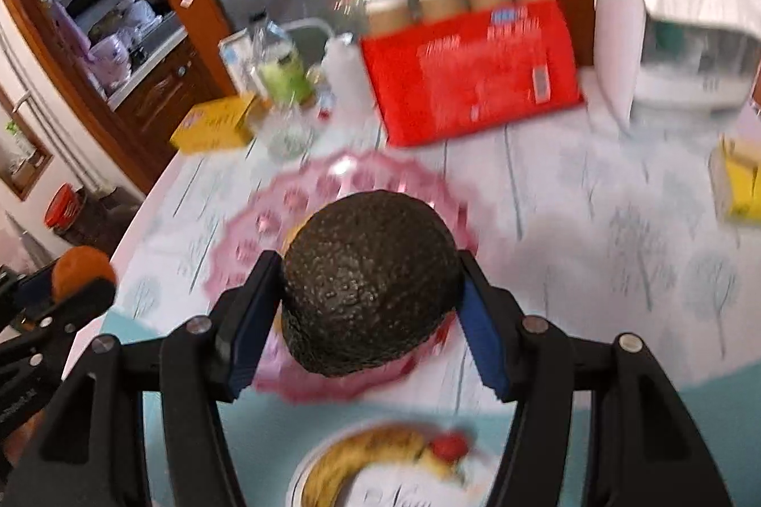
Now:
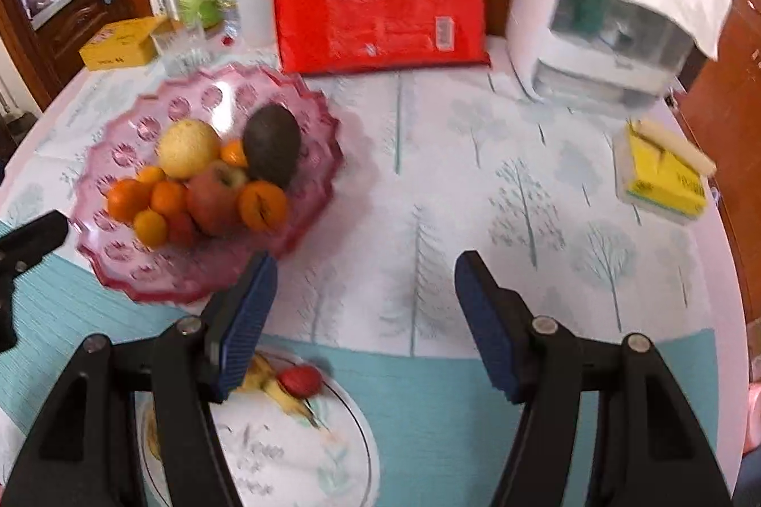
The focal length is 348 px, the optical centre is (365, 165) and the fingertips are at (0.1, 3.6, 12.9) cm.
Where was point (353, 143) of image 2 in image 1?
[476, 216]
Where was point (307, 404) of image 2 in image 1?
[457, 466]
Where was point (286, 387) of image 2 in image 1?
[437, 453]
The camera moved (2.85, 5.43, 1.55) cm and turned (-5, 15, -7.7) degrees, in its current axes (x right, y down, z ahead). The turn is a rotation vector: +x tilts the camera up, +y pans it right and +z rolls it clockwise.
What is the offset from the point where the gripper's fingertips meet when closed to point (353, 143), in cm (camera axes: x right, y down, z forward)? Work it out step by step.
In image 1: (476, 216)
Lens distortion: small
Corrected for the turn = (476, 216) rotated by (5, -15, 7.7) degrees = (376, 191)
Parallax in y = 191 - 143 = 48 px
Pixels from centre = 191 - 165 = 26 px
Depth = (focal length · move down - pixels from centre · move ahead) / parallax = (348 · 5.43 - 26 · 1.55) / 48 = (1889.64 - 40.3) / 48 = 1849.34 / 48 = 38.5 cm
Right of the camera = (x - centre x) · depth / focal length = (353 - 365) · 38.5 / 348 = -1.3 cm
Down from the camera = (y - centre y) · depth / focal length = (143 - 165) · 38.5 / 348 = -2.4 cm
Offset = (right, down, depth) - fingertips = (-1.3, -2.4, 38.5) - (0.1, 3.6, 12.9) = (-1.4, -6.0, 25.6) cm
Would the fingertips close on that exact spot? no
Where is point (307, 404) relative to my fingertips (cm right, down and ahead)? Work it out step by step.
In image 1: (457, 466)
Lens distortion: too large to triangulate
Estimated depth ≈ 21.0 cm
Right of the camera ≈ -4.3 cm
Down from the camera ≈ 17.7 cm
Offset = (right, down, depth) - fingertips = (-4.3, 17.7, 21.0) - (0.1, 3.6, 12.9) = (-4.4, 14.1, 8.1) cm
Would the fingertips close on that exact spot? no
